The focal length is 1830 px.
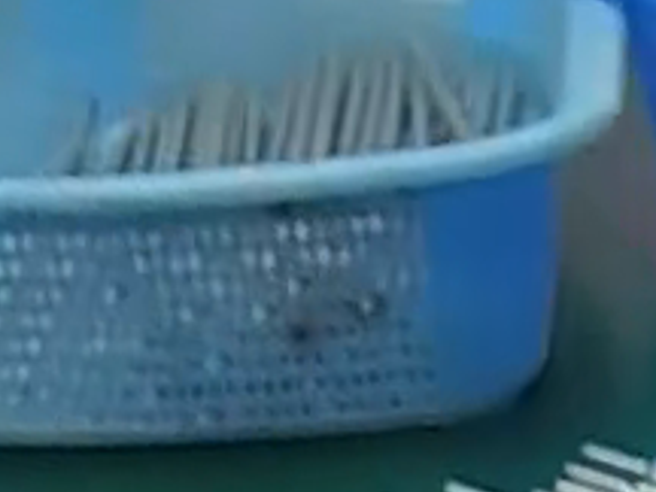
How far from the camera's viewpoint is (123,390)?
0.490 metres

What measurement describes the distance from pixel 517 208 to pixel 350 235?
4.6 centimetres

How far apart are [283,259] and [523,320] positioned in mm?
77

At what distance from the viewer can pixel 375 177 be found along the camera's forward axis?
0.446m

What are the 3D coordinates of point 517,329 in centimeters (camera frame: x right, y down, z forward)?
(5.3, 2.3, 50.5)

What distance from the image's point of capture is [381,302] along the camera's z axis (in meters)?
0.481

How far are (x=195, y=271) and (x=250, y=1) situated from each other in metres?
0.258

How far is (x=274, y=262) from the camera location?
0.465 m

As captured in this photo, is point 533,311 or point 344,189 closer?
point 344,189

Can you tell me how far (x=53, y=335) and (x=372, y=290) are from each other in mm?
84

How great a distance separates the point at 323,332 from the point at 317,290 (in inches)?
0.59

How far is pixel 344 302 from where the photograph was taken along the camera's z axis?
0.477 m

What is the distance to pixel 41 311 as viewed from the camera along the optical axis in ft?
1.561

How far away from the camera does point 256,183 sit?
0.446 m

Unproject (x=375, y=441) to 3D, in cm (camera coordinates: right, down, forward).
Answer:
(1.3, 5.5, 50.7)

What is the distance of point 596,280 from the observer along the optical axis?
2.007ft

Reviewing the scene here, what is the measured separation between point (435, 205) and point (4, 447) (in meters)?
0.143

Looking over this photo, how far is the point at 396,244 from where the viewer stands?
46.6 cm

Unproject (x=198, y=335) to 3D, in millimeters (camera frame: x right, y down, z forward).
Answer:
(-34, 24, 482)
